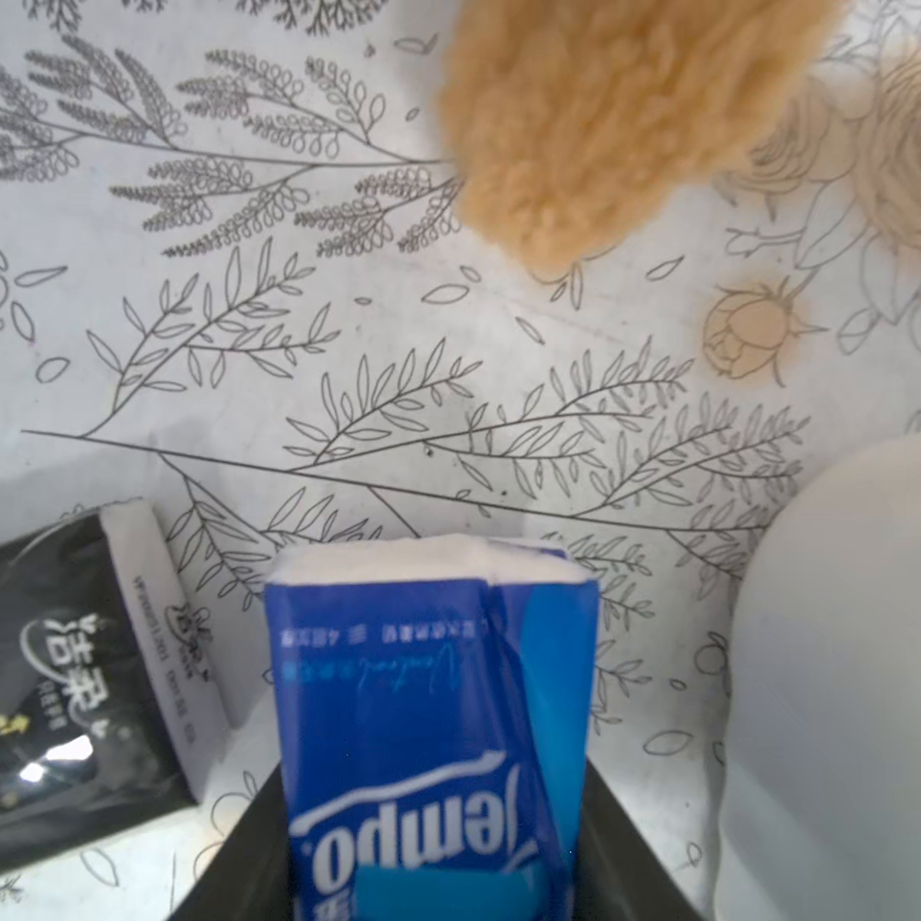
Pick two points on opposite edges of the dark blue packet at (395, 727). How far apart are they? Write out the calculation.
Physical size ≈ 3.9 cm
Edges: (279, 727), (587, 727)
Apparent size = 587 - 279 = 308 px
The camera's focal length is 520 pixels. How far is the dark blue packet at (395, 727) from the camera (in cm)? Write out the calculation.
Distance = focal length × physical size / apparent size = 520 × 3.9 / 308 = 6.6 cm
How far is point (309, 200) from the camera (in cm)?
10.0
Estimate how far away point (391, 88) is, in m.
0.100
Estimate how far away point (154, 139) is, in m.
0.097
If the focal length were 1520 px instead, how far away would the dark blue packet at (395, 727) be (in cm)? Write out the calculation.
Distance = focal length × physical size / apparent size = 1520 × 3.9 / 308 = 19.2 cm
